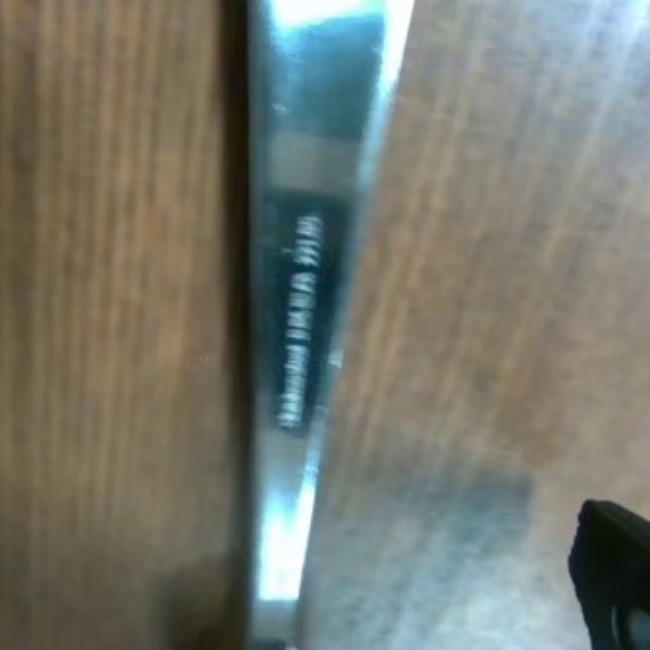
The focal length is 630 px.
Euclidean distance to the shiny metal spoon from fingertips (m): 0.074
